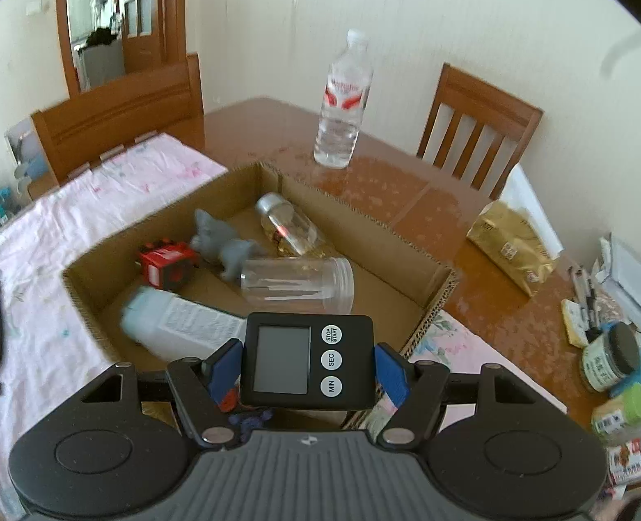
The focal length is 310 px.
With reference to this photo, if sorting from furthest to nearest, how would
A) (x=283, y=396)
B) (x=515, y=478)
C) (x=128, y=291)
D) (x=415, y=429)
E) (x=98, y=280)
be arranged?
1. (x=128, y=291)
2. (x=98, y=280)
3. (x=283, y=396)
4. (x=415, y=429)
5. (x=515, y=478)

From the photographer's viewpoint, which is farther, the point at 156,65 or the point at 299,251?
the point at 156,65

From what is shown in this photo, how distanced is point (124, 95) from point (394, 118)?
99.8 centimetres

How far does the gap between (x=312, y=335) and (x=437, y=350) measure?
193mm

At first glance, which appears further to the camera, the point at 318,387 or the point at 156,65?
the point at 156,65

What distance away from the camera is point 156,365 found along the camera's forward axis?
0.721ft

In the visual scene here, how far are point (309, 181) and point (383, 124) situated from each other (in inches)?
35.91

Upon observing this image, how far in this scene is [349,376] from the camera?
127 millimetres

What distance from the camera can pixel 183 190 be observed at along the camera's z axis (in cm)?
38.7

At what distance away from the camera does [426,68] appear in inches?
36.43

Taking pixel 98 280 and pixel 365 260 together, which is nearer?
pixel 98 280

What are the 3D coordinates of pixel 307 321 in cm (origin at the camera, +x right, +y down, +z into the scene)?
(-0.6, 2.9, 14.1)

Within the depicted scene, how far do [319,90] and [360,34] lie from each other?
104.8 cm

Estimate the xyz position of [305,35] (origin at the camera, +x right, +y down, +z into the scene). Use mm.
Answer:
(-55, -1017, 1106)

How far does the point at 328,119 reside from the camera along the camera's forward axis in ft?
1.37

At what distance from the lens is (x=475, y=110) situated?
0.87 m

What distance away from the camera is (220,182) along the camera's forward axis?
0.30 meters

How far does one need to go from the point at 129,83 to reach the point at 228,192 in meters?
0.43

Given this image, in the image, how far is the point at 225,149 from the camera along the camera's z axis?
481 millimetres

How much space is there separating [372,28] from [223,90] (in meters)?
1.04

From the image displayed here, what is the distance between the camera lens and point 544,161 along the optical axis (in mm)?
840

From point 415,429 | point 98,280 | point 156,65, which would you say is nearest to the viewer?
point 415,429

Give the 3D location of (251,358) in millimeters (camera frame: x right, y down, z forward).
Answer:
(-31, 44, 130)
